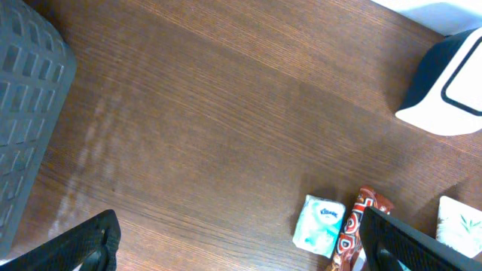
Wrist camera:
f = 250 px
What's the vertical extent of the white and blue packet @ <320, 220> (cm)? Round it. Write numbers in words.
three centimetres
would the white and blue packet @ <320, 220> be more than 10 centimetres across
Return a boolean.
false
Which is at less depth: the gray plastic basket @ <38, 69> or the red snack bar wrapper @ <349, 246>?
the gray plastic basket
